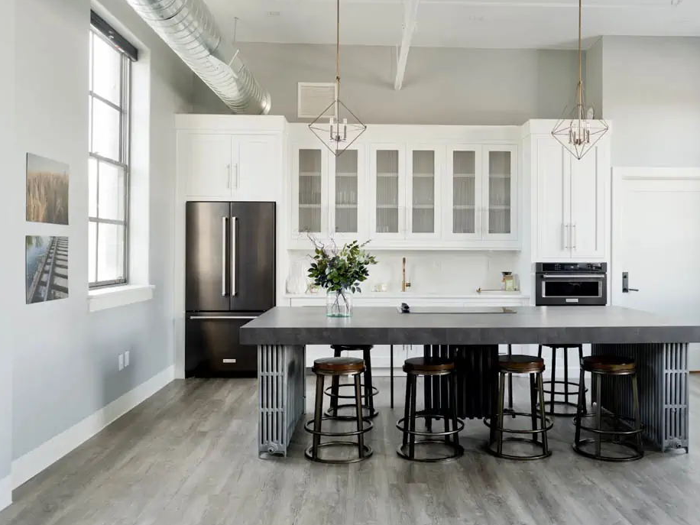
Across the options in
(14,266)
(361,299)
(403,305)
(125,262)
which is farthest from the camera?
(361,299)

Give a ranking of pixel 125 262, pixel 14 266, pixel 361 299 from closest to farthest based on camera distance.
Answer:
pixel 14 266
pixel 125 262
pixel 361 299

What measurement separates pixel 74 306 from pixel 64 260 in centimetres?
33

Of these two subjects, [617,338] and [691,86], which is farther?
[691,86]

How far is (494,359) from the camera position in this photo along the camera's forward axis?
4.24m

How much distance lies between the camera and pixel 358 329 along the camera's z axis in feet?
12.0

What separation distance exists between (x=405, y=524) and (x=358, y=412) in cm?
92

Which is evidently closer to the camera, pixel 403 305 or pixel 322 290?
pixel 403 305

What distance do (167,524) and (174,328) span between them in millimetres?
3496

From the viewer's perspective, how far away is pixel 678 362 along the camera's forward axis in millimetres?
3751

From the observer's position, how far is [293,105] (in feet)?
22.6

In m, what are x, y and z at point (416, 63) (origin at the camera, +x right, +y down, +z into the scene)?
(0.73, -2.18, 6.88)

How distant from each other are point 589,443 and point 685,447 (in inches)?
22.2

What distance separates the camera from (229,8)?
5910mm

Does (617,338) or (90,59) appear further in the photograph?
(90,59)

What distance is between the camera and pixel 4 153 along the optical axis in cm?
311

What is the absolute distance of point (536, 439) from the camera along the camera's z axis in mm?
4097

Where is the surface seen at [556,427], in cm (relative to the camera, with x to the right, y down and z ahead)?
(146, 117, 443)

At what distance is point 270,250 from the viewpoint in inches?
247

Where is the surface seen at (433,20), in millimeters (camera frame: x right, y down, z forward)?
(806, -2330, 6028)

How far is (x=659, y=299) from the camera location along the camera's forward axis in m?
6.41

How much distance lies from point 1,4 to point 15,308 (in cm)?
146

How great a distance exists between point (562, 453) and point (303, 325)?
1.77m
